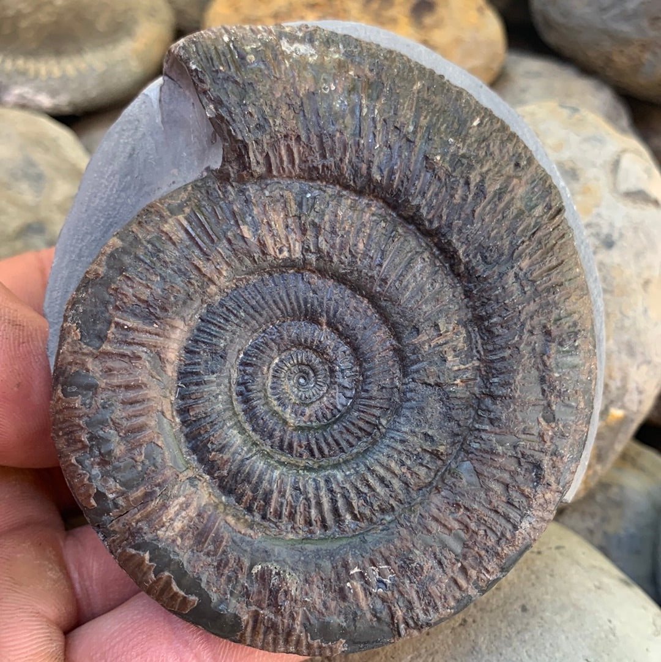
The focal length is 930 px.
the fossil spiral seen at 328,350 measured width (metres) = 0.091
